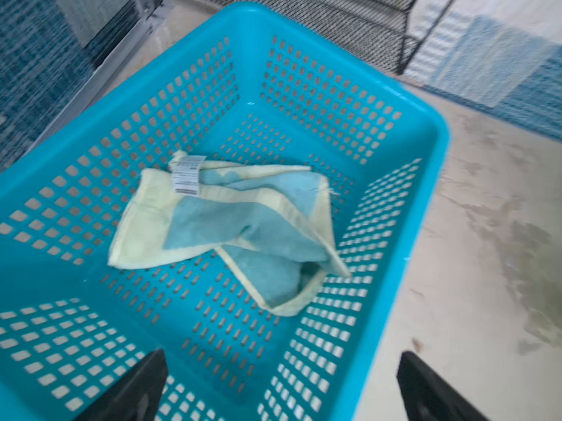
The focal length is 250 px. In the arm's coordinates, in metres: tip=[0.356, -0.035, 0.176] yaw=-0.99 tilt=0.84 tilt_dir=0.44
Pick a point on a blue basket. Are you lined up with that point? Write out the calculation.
Blue basket: at (249, 10)
Spot straight below the gripper: (254, 315)
Gap right in the picture: about -0.021 m
Gap up in the picture: about 0.285 m
Picture right, in the arm's axes = (cos(yaw), sin(yaw)) = (cos(-0.99), sin(-0.99)) = (0.549, -0.836)
Picture up, in the arm's axes = (-sin(yaw), cos(yaw)) = (0.836, 0.549)
Move = gap right * picture right + gap up * picture up = -0.021 * (0.549, -0.836) + 0.285 * (0.836, 0.549) = (0.227, 0.174) m
Target = tip + move = (0.356, -0.035) + (0.227, 0.174) = (0.583, 0.139) m
Length of the move = sqrt(0.227^2 + 0.174^2) = 0.286 m
Lined up (within 0.02 m)? 0.286 >= 0.02, so no
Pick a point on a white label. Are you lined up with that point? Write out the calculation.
White label: at (187, 175)
Spot straight below the gripper: (254, 315)
Gap right in the picture: about -0.075 m
Gap up in the picture: about 0.123 m
Picture right, in the arm's axes = (cos(yaw), sin(yaw)) = (cos(-0.99), sin(-0.99)) = (0.549, -0.836)
Picture up, in the arm's axes = (-sin(yaw), cos(yaw)) = (0.836, 0.549)
Move = gap right * picture right + gap up * picture up = -0.075 * (0.549, -0.836) + 0.123 * (0.836, 0.549) = (0.062, 0.130) m
Target = tip + move = (0.356, -0.035) + (0.062, 0.130) = (0.418, 0.095) m
Length of the move = sqrt(0.062^2 + 0.130^2) = 0.144 m
Lined up (within 0.02 m)? 0.144 >= 0.02, so no
